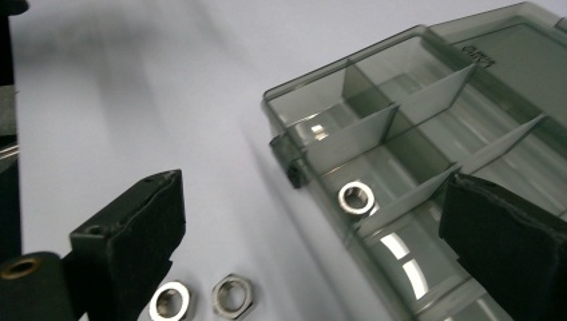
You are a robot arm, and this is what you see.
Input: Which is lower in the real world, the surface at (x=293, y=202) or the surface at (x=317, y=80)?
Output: surface at (x=293, y=202)
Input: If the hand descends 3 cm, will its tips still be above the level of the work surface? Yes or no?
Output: Yes.
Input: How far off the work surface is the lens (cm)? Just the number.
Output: 17.4
